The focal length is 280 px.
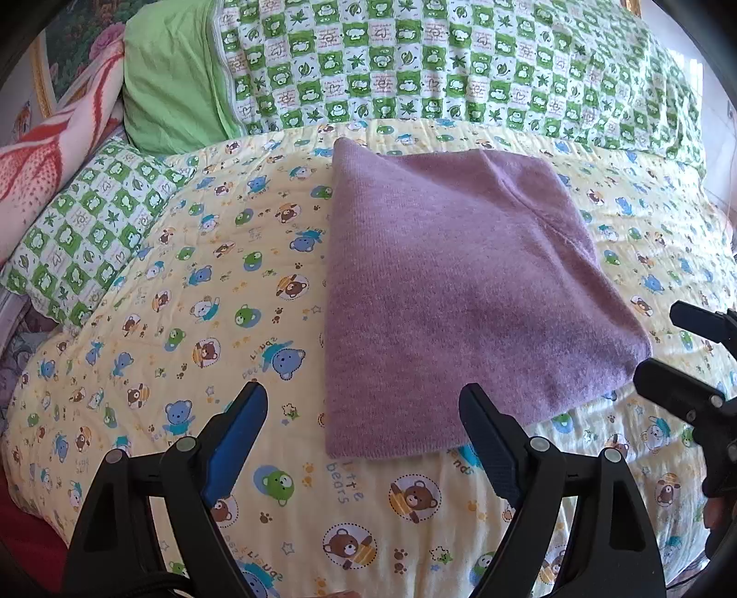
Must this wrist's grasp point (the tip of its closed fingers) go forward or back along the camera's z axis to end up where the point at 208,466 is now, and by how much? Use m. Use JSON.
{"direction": "back", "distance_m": 0.069}

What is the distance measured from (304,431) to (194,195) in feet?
1.268

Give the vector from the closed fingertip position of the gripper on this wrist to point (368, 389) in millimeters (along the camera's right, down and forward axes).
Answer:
(4, 11, 25)

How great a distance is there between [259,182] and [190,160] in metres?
0.215

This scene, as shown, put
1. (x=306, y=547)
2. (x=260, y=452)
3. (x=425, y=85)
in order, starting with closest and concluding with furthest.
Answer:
(x=306, y=547) < (x=260, y=452) < (x=425, y=85)

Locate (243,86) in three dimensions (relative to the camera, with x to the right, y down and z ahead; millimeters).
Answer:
(-201, -375, 339)

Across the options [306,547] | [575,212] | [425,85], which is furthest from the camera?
[425,85]

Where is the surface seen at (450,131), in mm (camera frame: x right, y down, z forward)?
(136, -276, 365)

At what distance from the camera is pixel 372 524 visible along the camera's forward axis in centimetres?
13.2

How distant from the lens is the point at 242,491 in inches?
5.82

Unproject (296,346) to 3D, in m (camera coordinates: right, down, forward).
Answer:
(-0.053, 0.030, 0.222)

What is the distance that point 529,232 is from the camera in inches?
7.45

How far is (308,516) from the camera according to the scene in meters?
0.137

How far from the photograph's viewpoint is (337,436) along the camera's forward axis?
0.147 metres

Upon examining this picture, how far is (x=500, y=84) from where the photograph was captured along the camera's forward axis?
32.1cm

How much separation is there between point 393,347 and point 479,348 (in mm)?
52

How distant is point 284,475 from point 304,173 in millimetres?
342

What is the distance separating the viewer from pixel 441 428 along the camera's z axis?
0.465ft

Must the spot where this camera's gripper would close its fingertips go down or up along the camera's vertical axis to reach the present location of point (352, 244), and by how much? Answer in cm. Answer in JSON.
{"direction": "up", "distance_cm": 7.8}

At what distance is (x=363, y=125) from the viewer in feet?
1.276

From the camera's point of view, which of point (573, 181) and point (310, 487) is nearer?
point (310, 487)

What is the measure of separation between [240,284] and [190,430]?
0.502 feet

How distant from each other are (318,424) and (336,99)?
1.550 ft

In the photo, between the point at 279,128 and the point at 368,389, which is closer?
the point at 368,389

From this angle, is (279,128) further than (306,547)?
Yes

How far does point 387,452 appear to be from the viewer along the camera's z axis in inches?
5.58

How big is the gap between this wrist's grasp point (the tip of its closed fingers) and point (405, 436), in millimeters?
44
